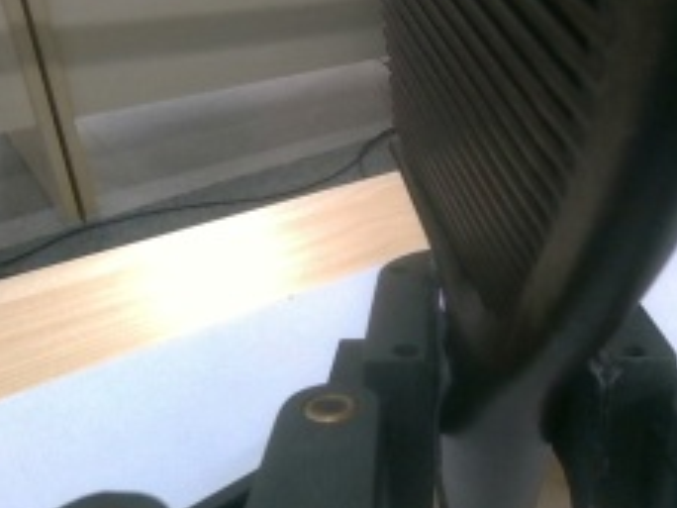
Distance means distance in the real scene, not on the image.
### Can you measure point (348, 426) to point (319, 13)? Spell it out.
one hundred fifty-five centimetres

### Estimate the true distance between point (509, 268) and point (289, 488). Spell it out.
three centimetres

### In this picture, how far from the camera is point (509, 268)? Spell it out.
seven centimetres

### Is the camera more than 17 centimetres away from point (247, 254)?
yes

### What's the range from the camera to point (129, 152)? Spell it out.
one hundred sixty-one centimetres

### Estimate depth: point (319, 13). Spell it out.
one hundred fifty-one centimetres

